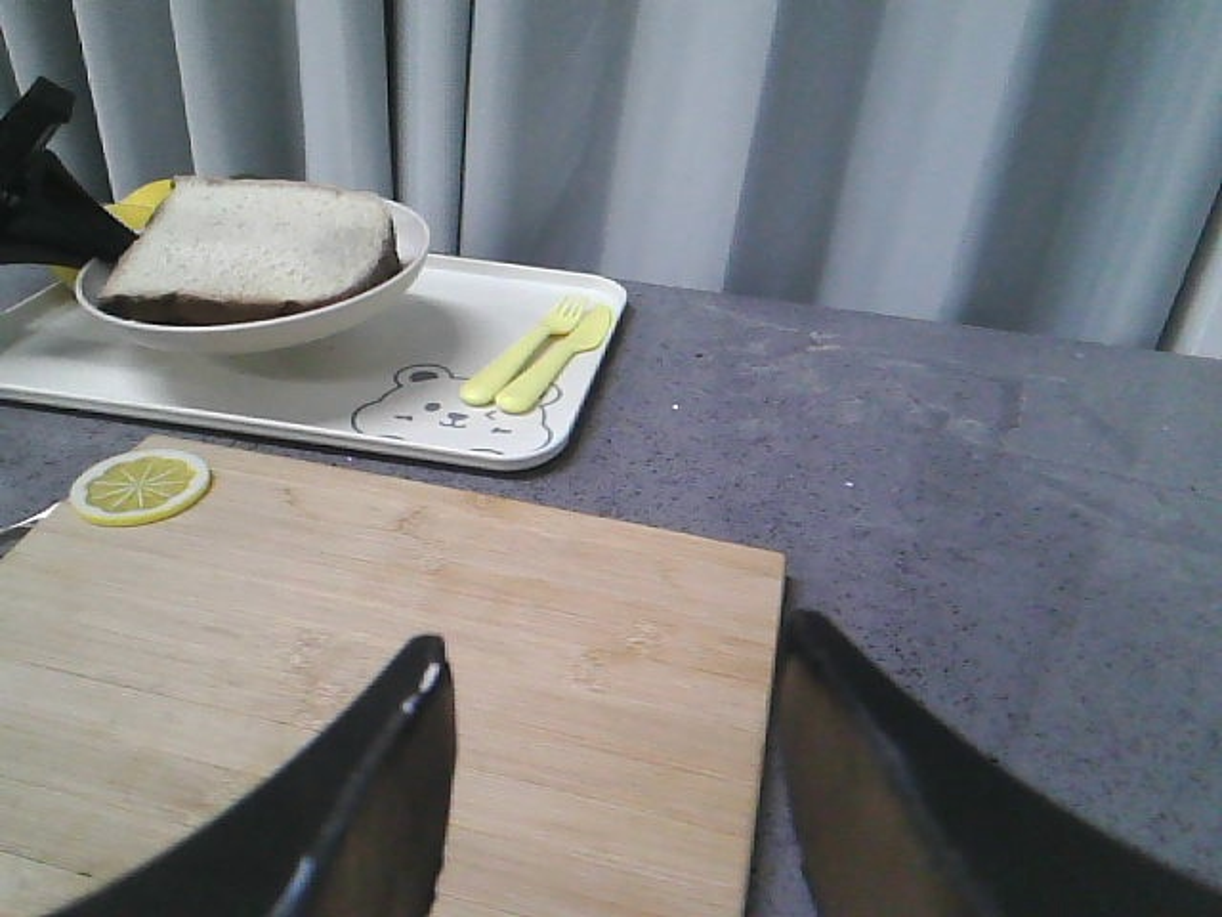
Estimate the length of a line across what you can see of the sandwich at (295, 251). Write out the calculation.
Actual size ~ 15.7 cm
Endpoints: (126, 251), (396, 251)
Size in pixels = 396 - 126 = 270 px
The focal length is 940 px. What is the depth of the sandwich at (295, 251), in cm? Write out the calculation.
Distance from the camera = focal length * actual size / size in pixels = 940 * 15.7 / 270 = 54.7 cm
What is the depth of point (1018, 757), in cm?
35.9
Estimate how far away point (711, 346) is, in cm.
65.1
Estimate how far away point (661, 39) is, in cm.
70.0
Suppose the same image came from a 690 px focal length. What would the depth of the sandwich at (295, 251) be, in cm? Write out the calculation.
Distance from the camera = focal length * actual size / size in pixels = 690 * 15.7 / 270 = 40.1 cm
